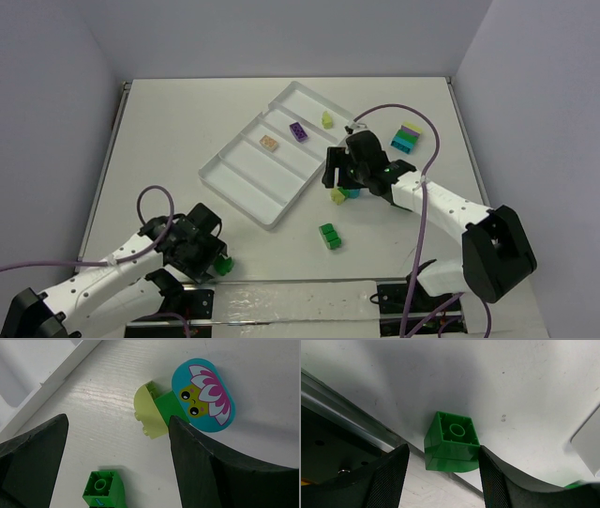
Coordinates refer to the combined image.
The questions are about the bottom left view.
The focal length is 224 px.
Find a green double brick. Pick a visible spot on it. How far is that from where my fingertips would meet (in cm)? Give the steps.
Where the fingertips would meet: pixel (117, 419), depth ≈ 14.9 cm
Green double brick: pixel (103, 499), depth ≈ 22.5 cm
Forward = object depth - fingertip depth = 22.5 - 14.9 = 7.6 cm
Right of the fingertips ≈ -1.6 cm
Down from the fingertips ≈ 9.0 cm
Straight-line distance = √(forward² + right² + down²) = √(7.6² + (-1.6)² + 9.0²) = 11.9 cm
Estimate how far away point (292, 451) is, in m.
0.195
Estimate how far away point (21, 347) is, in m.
0.263
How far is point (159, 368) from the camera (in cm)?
22.0
